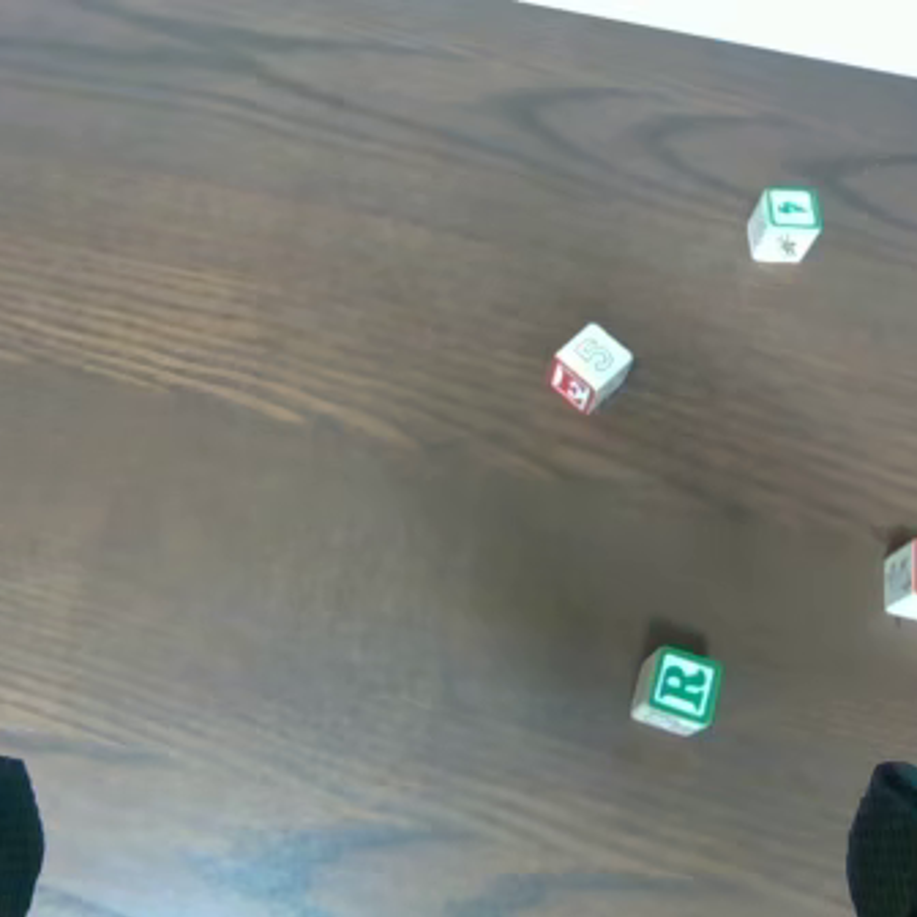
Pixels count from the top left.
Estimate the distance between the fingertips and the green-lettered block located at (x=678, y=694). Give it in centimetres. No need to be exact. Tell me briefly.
32 cm from the fingertips.
